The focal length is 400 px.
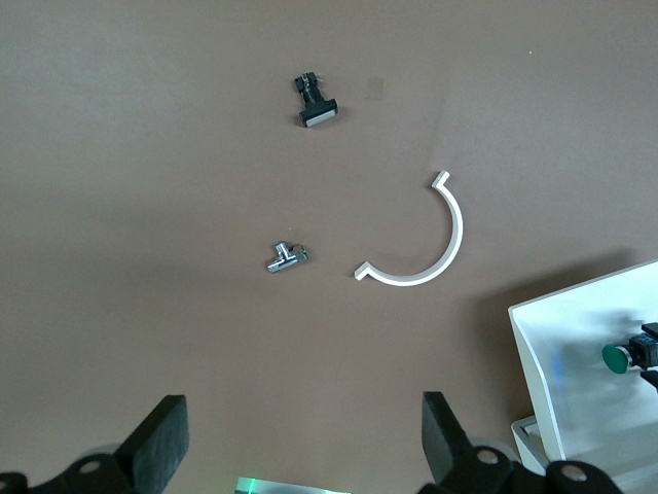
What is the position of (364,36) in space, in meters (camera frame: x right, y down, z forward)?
(0.043, -0.283, 0.522)

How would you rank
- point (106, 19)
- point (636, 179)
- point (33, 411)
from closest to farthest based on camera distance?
1. point (106, 19)
2. point (636, 179)
3. point (33, 411)

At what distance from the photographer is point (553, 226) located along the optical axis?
58.3 centimetres

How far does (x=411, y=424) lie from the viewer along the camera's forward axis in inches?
25.45

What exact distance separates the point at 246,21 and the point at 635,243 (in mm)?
640

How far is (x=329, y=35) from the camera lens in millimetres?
520

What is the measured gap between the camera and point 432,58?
52.9cm

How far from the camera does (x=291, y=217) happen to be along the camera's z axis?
570 millimetres

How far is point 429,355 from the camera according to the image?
2.038 ft

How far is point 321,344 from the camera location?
2.010ft

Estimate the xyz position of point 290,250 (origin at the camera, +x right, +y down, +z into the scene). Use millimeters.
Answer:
(-60, -1, 575)

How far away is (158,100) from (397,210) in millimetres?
359

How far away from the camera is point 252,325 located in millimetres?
604

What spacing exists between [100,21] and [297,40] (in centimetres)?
25.5

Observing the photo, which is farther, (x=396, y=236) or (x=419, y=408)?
(x=419, y=408)

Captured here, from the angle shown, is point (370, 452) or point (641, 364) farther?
point (370, 452)

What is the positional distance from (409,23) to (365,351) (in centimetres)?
46.7

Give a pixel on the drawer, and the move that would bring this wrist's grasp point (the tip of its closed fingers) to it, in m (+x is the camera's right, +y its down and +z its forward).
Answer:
(575, 340), offset (0.351, 0.062, 0.390)

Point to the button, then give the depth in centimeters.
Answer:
[620,357], 52.8 centimeters
